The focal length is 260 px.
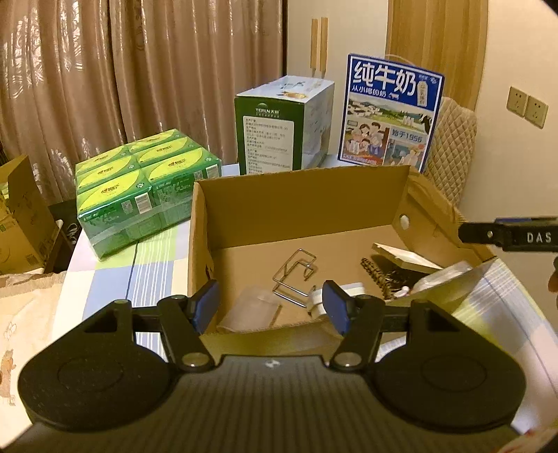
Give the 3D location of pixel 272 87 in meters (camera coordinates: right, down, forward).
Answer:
(0.000, -0.256, 0.449)

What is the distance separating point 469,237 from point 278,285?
25.2cm

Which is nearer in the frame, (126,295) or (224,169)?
(126,295)

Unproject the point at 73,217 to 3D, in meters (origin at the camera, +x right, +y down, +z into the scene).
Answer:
(-1.111, -0.026, 1.137)

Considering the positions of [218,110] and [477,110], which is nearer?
[477,110]

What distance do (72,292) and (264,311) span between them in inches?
12.41

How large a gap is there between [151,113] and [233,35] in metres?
0.57

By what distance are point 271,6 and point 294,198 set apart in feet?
4.01

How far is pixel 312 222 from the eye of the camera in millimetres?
408

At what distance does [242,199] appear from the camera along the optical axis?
1.158 ft

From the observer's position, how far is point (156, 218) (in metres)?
0.41

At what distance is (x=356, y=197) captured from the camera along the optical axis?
391mm

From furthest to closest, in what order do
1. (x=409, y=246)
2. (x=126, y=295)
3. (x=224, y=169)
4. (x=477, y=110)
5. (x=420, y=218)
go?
(x=477, y=110) → (x=224, y=169) → (x=409, y=246) → (x=420, y=218) → (x=126, y=295)

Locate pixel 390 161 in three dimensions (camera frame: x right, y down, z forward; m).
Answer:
(0.294, -0.153, 0.591)

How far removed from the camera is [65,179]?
1199 mm

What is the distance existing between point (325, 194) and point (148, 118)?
1.19m

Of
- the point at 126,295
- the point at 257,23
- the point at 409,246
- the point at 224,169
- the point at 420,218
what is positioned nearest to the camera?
the point at 126,295

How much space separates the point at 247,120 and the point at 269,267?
0.25 metres

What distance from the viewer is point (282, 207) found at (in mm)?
375

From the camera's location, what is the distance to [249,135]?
0.44m

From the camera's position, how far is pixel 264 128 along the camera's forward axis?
424mm

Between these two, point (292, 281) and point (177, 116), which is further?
point (177, 116)

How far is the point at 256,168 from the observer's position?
0.48 metres
